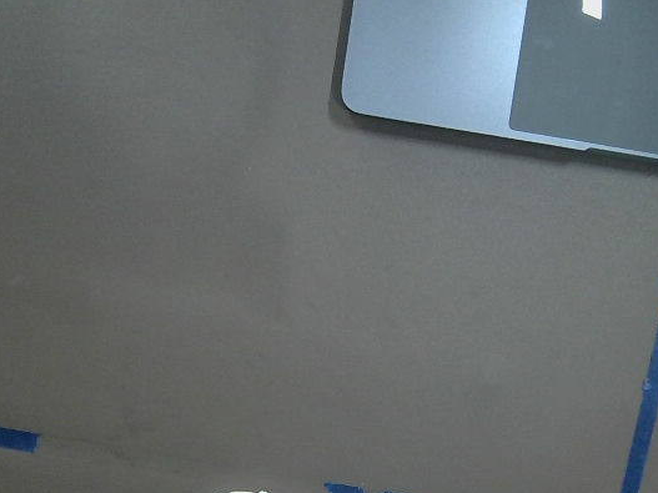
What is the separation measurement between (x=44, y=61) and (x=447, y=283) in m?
0.224

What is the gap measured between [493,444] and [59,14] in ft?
0.990

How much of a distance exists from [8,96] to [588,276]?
0.984ft

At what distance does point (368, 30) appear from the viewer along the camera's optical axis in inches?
11.39

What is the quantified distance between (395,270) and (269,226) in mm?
67

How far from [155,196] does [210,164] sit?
3.1 centimetres

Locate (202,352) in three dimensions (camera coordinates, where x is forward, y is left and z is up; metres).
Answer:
(0.286, 0.062, -0.053)

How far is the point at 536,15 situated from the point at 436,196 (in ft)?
0.338

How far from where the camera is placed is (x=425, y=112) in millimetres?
291

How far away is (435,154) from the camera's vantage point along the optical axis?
0.963 feet

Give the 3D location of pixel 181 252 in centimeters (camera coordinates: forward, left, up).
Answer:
(28.5, 7.2, -0.3)

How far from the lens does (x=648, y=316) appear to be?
0.300 metres

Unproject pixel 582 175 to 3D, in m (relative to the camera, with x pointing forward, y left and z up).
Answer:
(0.298, -0.130, 0.036)

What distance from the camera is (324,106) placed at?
11.42 inches

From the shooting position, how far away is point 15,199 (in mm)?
280

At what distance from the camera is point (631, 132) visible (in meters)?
0.297

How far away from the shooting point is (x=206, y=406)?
0.286 m

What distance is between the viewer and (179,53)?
0.937ft
